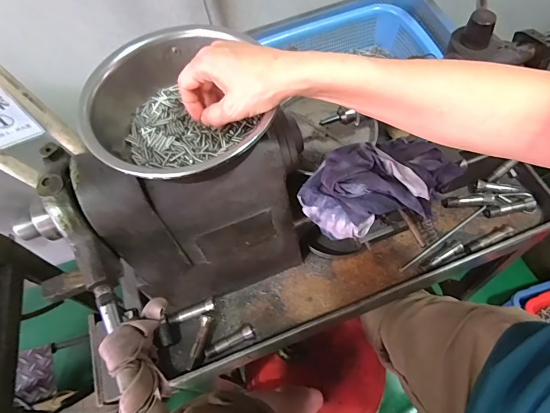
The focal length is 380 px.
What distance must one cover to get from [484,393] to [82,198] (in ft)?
1.420

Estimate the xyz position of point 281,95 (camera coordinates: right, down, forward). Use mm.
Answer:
(6, -91, 310)

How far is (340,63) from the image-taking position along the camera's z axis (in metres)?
0.295

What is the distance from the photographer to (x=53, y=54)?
759 millimetres

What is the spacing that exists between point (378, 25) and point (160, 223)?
23.24 inches

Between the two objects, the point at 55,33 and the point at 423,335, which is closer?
the point at 423,335

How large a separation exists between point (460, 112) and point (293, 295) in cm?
39.6

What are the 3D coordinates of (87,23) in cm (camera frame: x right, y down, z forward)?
(-34.0, -33.5, 72.0)

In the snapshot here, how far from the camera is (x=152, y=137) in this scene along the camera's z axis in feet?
1.275

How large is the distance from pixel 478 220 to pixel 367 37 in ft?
1.379

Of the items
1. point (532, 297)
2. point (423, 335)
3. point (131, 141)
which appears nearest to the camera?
point (131, 141)

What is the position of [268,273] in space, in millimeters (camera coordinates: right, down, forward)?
(-9, 107, 611)

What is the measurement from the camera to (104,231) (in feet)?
1.330

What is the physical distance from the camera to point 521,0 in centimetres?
100.0

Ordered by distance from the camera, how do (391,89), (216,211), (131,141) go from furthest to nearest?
1. (216,211)
2. (131,141)
3. (391,89)

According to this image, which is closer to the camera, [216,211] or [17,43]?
[216,211]

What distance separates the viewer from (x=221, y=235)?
1.572 ft

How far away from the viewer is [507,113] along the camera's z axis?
279mm

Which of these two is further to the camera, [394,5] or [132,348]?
[394,5]

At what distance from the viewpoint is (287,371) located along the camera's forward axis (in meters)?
0.849

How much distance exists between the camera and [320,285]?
603 millimetres

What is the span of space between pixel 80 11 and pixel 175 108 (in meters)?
0.451

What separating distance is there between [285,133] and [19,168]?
40.7 centimetres
